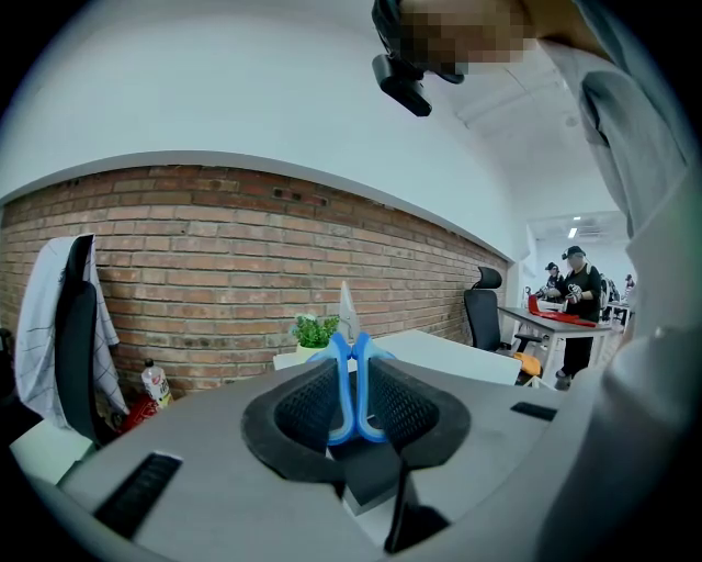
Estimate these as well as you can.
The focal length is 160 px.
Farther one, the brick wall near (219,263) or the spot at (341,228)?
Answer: The spot at (341,228).
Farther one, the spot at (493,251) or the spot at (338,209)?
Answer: The spot at (493,251).
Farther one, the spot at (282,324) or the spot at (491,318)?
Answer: The spot at (491,318).
